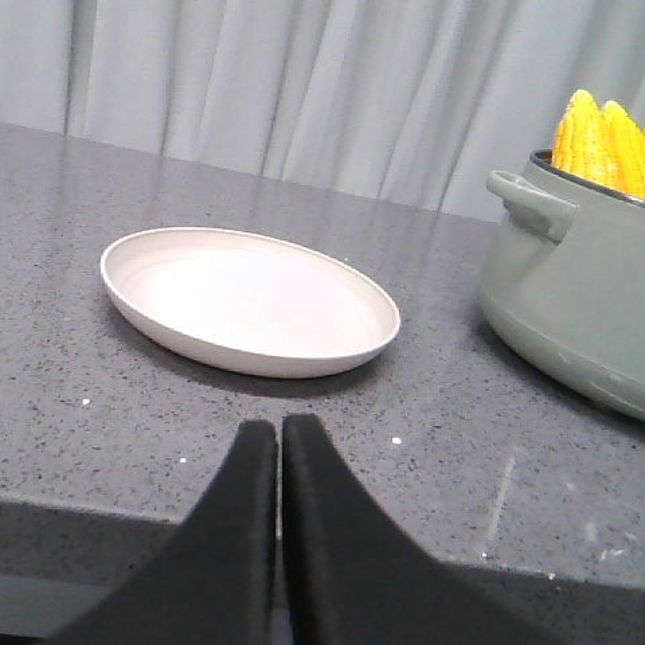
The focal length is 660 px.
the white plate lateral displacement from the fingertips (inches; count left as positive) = +0.5
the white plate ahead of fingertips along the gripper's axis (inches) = 12.7
